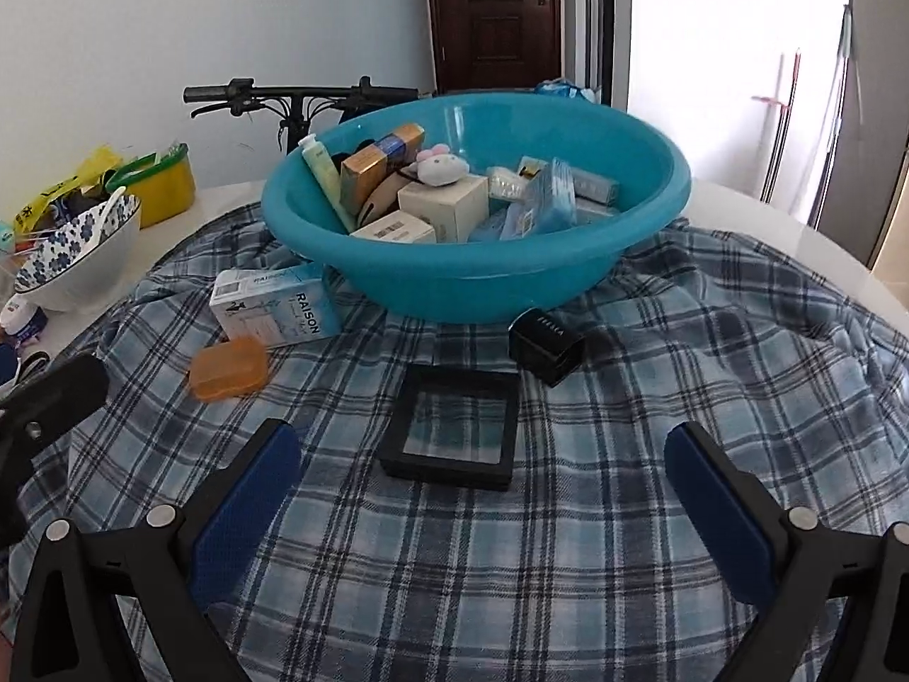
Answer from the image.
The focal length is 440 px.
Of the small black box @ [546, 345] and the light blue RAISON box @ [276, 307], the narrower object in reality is the small black box.
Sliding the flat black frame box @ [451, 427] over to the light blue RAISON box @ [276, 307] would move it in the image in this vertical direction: up.
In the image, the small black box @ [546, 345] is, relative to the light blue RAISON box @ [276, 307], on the right.
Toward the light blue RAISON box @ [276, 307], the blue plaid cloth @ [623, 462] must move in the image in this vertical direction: up.
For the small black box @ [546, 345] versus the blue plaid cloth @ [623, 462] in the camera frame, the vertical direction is up.
